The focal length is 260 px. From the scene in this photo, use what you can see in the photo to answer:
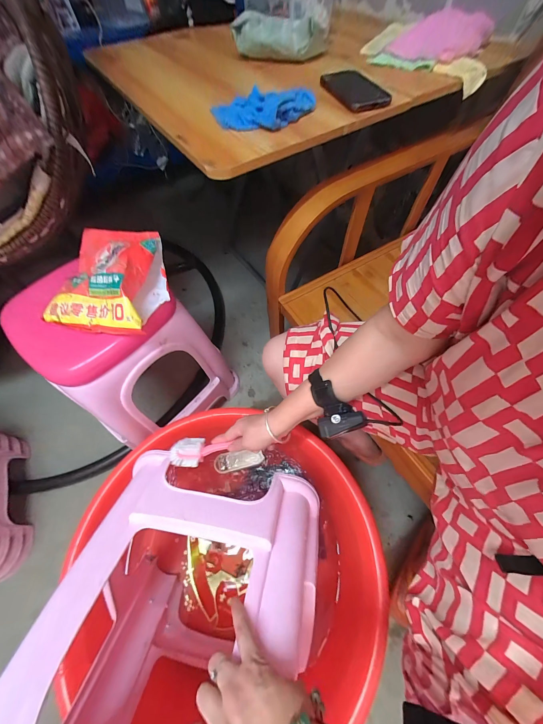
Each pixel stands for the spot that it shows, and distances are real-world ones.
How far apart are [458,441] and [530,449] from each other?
72mm

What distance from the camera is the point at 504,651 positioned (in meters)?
0.285

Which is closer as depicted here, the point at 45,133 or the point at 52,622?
the point at 52,622

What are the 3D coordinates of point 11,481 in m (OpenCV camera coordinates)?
(-0.775, 0.355, 0.781)

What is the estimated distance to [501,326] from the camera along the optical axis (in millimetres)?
201

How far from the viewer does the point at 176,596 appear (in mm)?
632

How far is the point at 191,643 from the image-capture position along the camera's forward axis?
22.44 inches

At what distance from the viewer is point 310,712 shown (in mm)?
241

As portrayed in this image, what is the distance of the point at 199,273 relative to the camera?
3.874 feet

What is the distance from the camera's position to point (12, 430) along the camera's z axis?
88.2 centimetres

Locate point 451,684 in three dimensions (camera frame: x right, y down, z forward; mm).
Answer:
(204, 365, 296)

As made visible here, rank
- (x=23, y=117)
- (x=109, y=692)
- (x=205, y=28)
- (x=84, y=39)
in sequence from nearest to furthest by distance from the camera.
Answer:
(x=23, y=117) → (x=109, y=692) → (x=205, y=28) → (x=84, y=39)

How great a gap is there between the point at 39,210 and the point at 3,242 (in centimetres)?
9.6

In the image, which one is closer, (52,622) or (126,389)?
(52,622)

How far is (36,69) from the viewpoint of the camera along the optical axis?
40.5 centimetres

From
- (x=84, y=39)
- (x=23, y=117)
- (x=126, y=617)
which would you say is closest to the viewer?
(x=23, y=117)

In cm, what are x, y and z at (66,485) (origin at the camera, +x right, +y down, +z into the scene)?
(-61.1, 36.9, 78.0)

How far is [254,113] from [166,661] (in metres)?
1.041

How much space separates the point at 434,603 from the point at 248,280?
118.4 cm

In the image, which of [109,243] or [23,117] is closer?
[23,117]

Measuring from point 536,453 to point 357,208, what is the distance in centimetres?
55.3

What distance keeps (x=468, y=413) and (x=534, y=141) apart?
216mm

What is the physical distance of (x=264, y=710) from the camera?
24.4 cm
